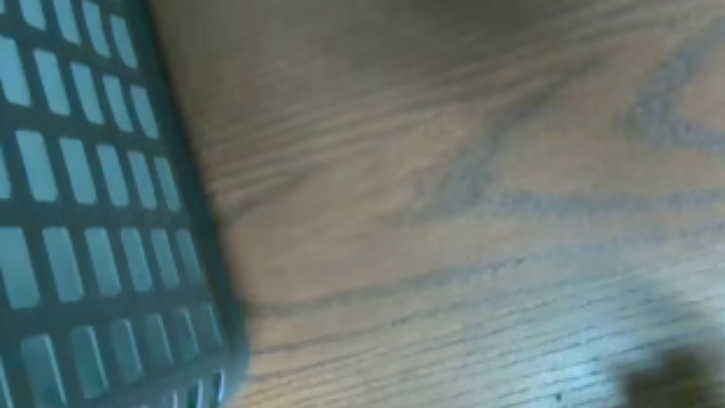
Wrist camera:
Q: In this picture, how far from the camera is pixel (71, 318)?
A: 25 cm
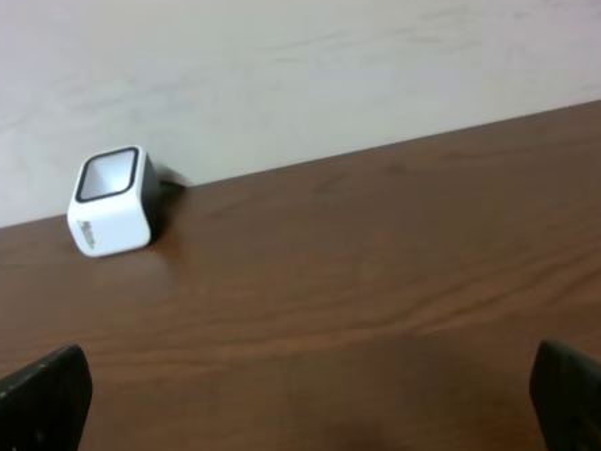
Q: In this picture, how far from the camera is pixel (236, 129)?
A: 60 cm
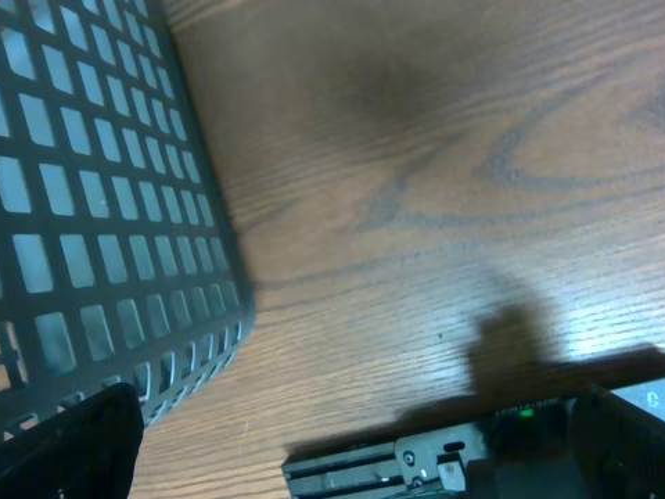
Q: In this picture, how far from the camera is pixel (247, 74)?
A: 39 cm
